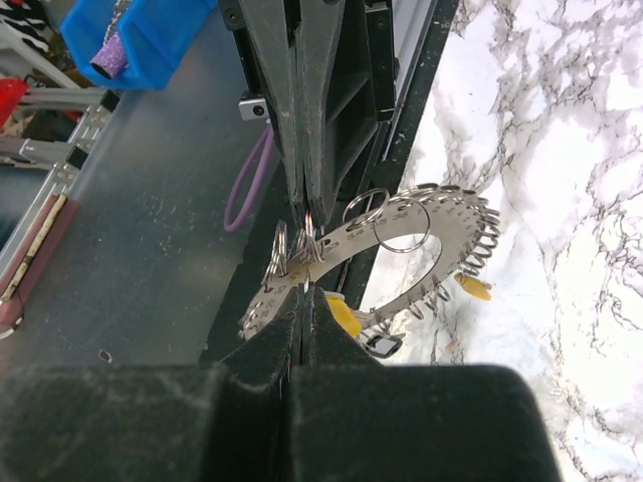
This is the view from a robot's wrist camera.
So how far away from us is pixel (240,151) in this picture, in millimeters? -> About 524 millimeters from the camera.
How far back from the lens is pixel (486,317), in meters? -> The depth is 0.337 meters.
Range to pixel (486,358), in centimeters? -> 32.5 centimeters, roughly.
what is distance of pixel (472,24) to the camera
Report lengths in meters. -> 0.467 meters, roughly.
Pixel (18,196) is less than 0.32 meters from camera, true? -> Nope.
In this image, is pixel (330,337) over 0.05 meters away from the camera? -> Yep.
